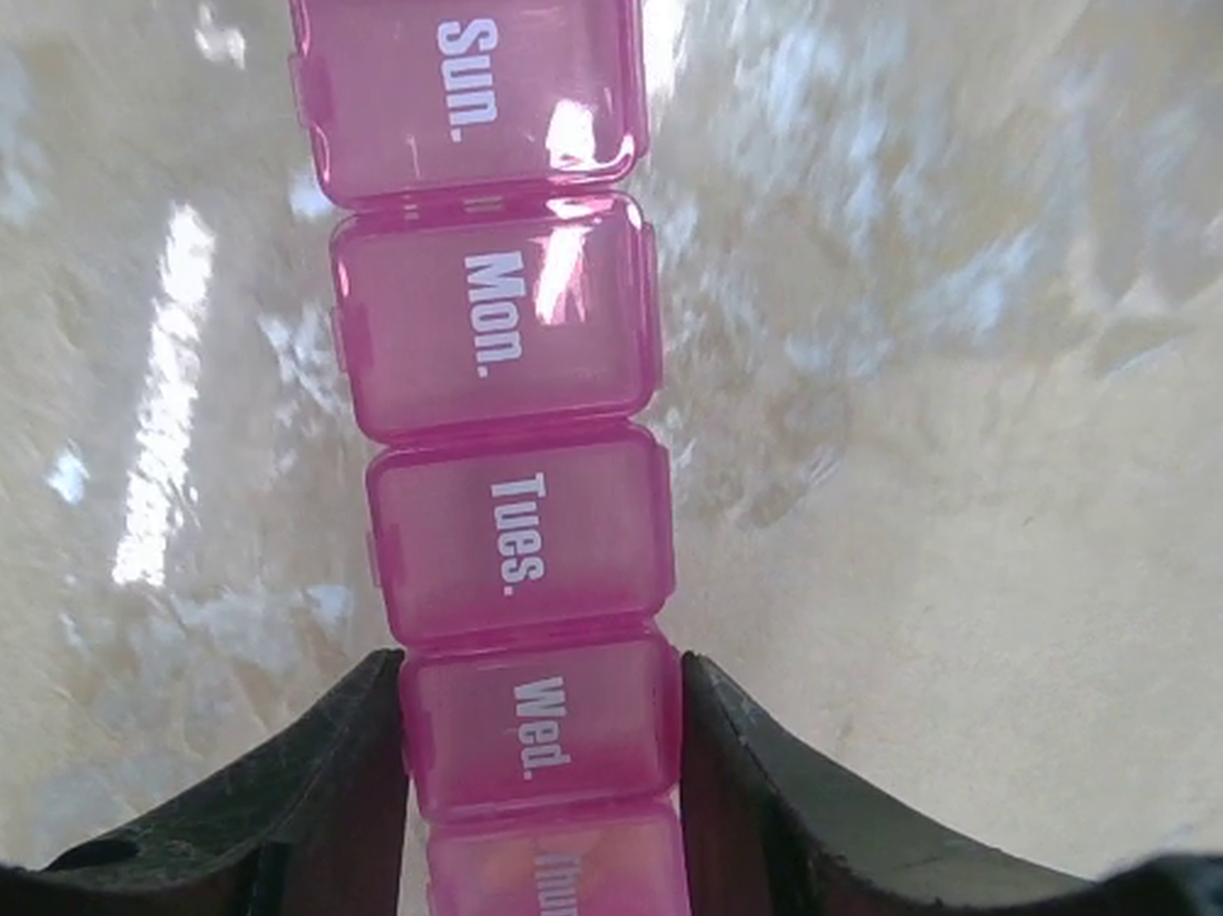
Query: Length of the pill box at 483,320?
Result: 40 millimeters
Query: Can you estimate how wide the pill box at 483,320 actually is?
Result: 27 millimeters
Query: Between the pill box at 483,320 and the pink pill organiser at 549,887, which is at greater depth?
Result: the pink pill organiser
